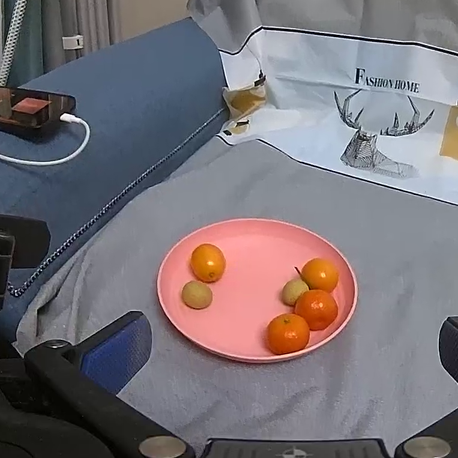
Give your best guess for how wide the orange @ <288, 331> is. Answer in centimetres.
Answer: The orange @ <288, 331>: about 3.7 cm.
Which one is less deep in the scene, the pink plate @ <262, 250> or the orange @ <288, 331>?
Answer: Going with the orange.
